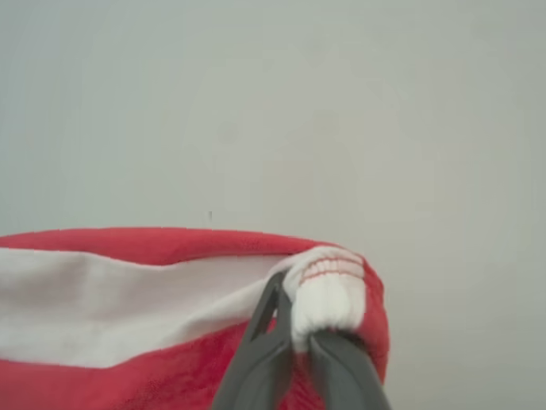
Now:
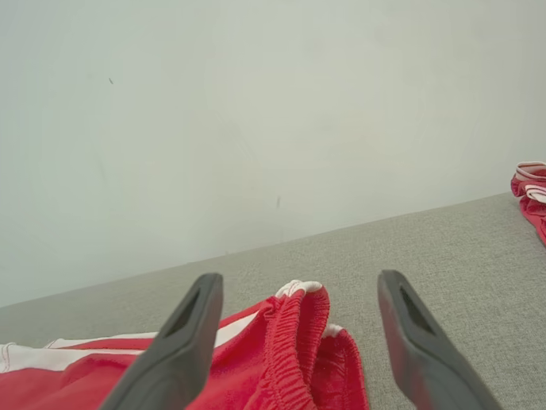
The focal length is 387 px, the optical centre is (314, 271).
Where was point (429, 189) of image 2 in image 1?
out of view
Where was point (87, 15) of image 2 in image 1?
[222, 148]
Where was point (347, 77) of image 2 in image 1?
[516, 300]
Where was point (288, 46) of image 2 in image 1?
[443, 241]
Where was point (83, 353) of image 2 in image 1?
out of view
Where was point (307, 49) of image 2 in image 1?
[468, 251]
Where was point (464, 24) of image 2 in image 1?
out of view
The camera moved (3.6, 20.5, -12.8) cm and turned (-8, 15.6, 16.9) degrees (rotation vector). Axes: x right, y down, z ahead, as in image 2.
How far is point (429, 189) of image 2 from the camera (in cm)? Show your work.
In image 1: out of view, so can't triangulate
Depth ≈ 61.7 cm
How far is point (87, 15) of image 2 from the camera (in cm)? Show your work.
In image 1: (222, 148)
Lens distortion: too large to triangulate
Depth ≈ 53.7 cm
